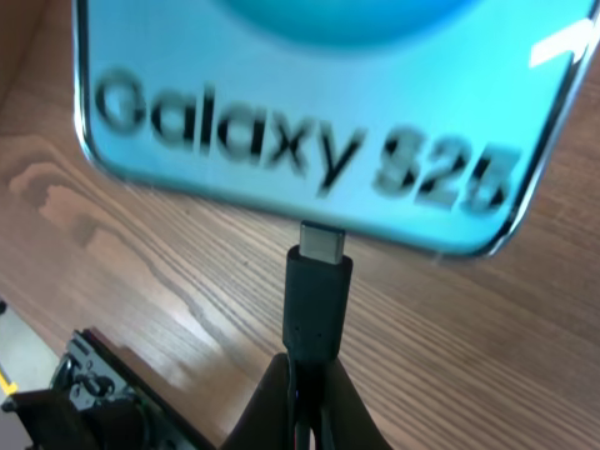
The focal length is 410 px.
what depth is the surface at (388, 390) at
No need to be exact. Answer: about 36 cm
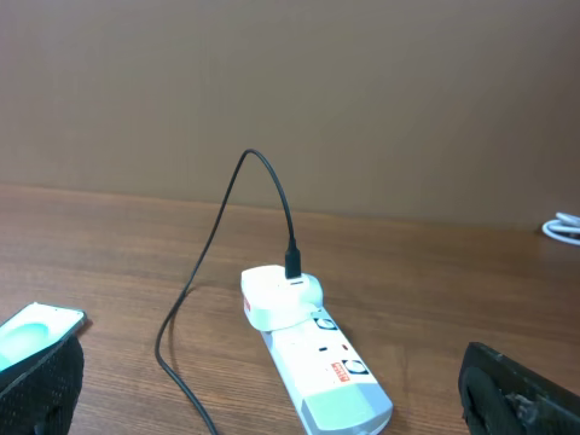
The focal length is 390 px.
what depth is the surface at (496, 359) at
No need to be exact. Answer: about 8 cm
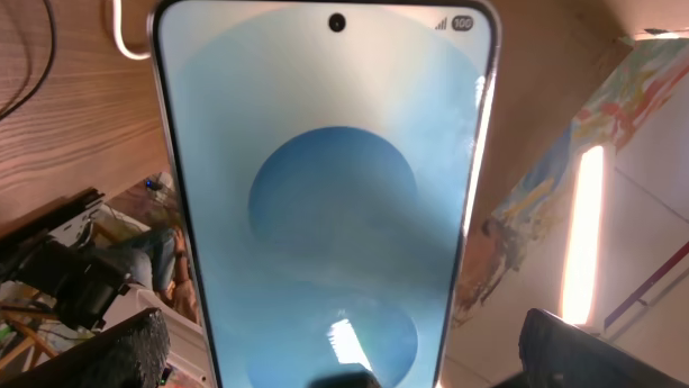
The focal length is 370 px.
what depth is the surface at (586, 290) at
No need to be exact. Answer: about 199 cm
